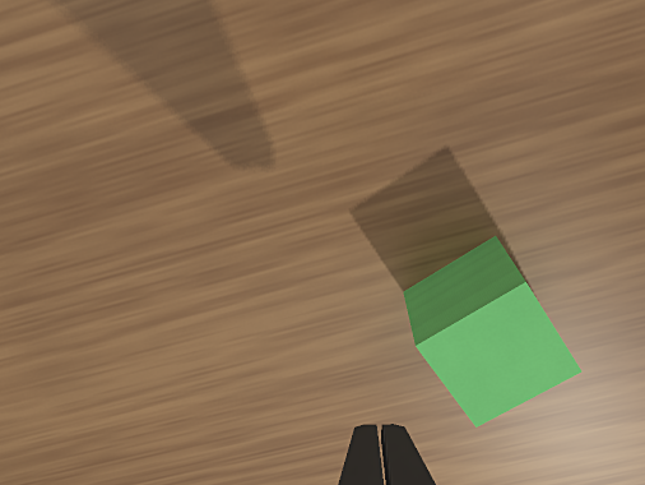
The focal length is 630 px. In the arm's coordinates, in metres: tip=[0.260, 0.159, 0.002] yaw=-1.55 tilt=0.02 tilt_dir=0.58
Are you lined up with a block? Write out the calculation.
Block: pixel (487, 333)
Going straight down, the gripper lands at: (366, 312)
Gap right in the picture ≈ 0.026 m
Gap up in the picture ≈ 0.009 m (measured parallel to the ground, though from here the point appears below the landing spot)
Picture right, in the arm's axes = (cos(yaw), sin(yaw)) = (cos(-1.55), sin(-1.55)) = (0.021, -1.000)
Picture up, in the arm's axes = (-sin(yaw), cos(yaw)) = (1.000, 0.021)
Move = gap right * picture right + gap up * picture up = 0.026 * (0.021, -1.000) + 0.009 * (1.000, 0.021) = (0.010, -0.026) m
Target = tip + move = (0.260, 0.159) + (0.010, -0.026) = (0.270, 0.133) m
Distance to move = sqrt(0.010^2 + (-0.026)^2) = 0.028 m
Lined up (within 0.02 m)? 0.028 >= 0.02, so no
